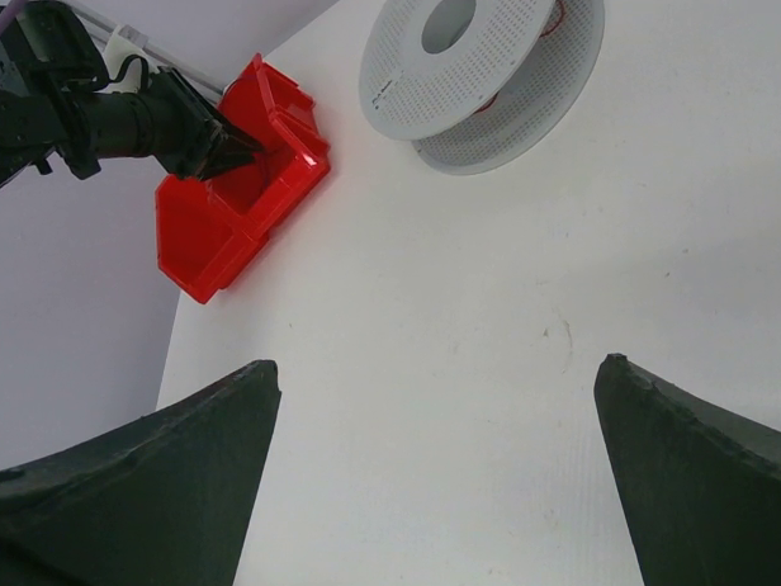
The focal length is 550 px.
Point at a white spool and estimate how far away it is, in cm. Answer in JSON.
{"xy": [464, 50], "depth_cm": 39.8}
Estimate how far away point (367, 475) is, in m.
0.44
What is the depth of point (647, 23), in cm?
38.2
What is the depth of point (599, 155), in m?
0.38
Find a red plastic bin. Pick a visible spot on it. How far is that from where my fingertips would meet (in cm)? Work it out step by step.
Where the fingertips would meet: pixel (435, 368), depth ≈ 14.9 cm
Red plastic bin: pixel (225, 218), depth ≈ 61.0 cm
Forward = object depth − fingertip depth = 61.0 − 14.9 = 46.1 cm
Right of the fingertips ≈ -24.0 cm
Down from the fingertips ≈ -11.2 cm
Distance = √(forward² + right² + down²) = √(46.1² + (-24.0)² + (-11.2)²) = 53.2 cm
